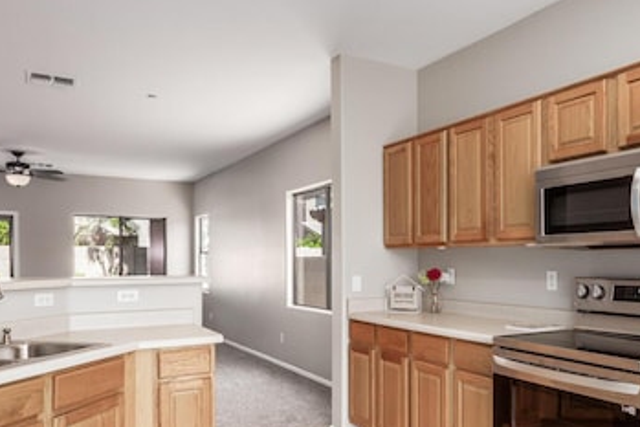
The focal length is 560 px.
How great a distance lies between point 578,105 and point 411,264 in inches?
73.5

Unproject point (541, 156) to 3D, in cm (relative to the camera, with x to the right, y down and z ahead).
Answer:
(115, -29, 281)

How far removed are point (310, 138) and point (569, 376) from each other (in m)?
4.25

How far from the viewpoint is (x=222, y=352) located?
7619 mm

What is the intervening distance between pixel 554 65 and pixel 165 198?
25.8 feet

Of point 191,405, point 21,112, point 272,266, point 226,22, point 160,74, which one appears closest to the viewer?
point 191,405

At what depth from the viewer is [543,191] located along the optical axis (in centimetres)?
271

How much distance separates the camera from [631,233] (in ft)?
7.36

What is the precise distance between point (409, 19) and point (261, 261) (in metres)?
4.31

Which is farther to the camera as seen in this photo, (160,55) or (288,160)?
(288,160)

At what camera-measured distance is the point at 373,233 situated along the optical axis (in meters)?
4.01

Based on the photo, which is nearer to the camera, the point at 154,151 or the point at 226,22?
the point at 226,22

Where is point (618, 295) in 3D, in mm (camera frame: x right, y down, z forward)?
(1463, 404, 2574)

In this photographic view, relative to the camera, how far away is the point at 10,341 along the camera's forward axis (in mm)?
2681

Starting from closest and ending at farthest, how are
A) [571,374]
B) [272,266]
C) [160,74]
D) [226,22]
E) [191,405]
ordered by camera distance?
[571,374] < [191,405] < [226,22] < [160,74] < [272,266]

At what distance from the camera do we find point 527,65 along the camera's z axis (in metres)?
3.34

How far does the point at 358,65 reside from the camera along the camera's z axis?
4.10 metres

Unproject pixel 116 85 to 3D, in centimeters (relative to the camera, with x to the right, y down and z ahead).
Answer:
(-165, -103, 482)

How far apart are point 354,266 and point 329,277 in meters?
1.75

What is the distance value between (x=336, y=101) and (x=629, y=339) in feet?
8.26

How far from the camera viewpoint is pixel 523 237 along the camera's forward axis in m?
2.89

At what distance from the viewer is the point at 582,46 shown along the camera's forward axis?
2.99 m

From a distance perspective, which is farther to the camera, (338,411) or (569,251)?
(338,411)
